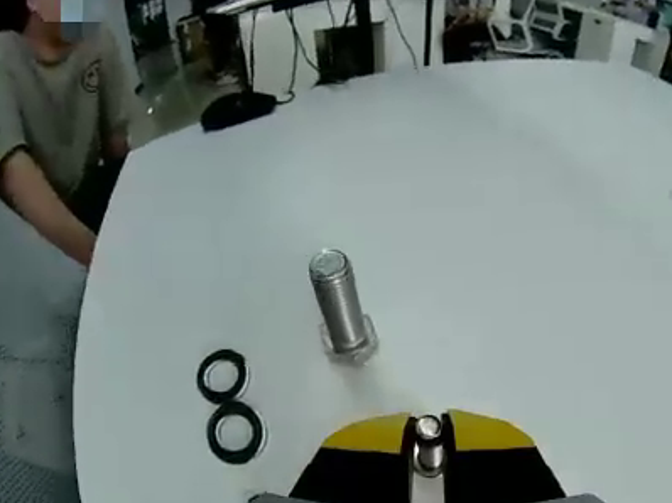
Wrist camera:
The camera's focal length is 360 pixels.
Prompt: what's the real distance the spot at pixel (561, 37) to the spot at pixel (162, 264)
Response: 419.1 centimeters

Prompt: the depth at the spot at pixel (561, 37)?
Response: 276.1 centimeters

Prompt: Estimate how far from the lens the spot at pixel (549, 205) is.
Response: 26.0 centimeters

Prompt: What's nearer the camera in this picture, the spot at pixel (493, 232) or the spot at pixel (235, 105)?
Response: The spot at pixel (493, 232)

